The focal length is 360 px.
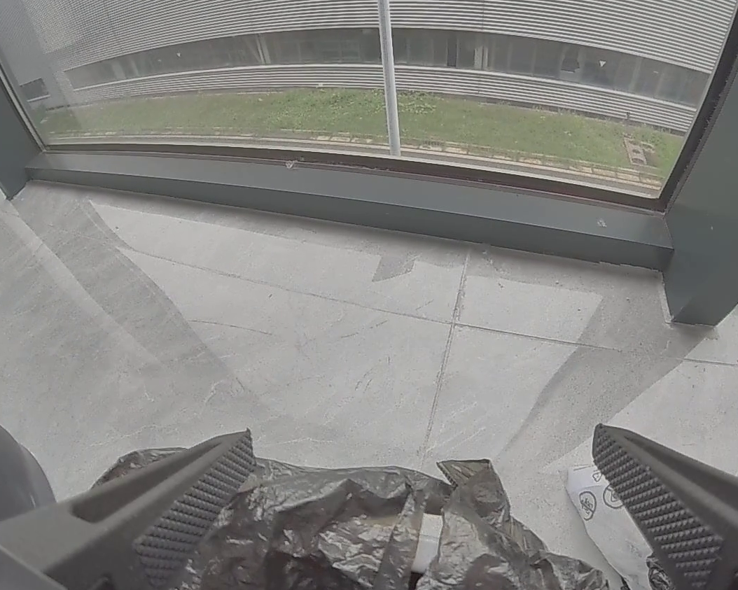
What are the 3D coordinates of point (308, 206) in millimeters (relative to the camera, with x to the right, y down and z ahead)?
(-88, -125, 510)

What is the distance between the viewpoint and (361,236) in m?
0.493

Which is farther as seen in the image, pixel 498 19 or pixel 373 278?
pixel 373 278

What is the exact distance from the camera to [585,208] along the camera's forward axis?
408 millimetres

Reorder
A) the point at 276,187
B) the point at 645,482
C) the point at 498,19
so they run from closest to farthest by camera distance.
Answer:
the point at 645,482
the point at 498,19
the point at 276,187

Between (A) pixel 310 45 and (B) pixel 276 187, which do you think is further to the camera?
(B) pixel 276 187

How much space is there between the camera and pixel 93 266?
539 mm

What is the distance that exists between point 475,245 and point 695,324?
0.299m

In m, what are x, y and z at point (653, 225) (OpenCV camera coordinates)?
(0.362, -0.083, 0.376)

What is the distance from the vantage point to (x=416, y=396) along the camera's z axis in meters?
0.360

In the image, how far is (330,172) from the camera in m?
0.513

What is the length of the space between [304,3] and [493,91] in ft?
0.831

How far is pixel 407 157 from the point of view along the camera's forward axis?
492mm

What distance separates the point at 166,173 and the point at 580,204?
26.06 inches

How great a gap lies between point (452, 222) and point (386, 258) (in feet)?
0.315

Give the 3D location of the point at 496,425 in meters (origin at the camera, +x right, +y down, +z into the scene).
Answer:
(0.119, 0.127, 0.329)

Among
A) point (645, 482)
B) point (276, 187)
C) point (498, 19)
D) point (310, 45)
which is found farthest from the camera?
point (276, 187)

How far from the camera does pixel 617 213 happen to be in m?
0.396

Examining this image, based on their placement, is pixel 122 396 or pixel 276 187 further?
pixel 276 187

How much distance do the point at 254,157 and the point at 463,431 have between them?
50.3 centimetres

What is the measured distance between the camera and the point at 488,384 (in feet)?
1.159

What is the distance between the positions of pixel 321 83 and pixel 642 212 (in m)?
0.465

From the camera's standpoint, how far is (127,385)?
0.407m
